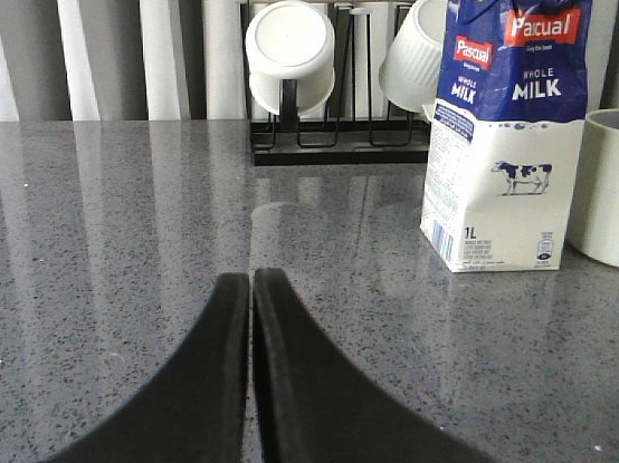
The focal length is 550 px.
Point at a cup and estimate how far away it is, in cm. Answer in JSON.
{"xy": [592, 229], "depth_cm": 37.9}
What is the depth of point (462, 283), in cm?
36.0
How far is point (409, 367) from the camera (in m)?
0.287
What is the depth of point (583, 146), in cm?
37.4
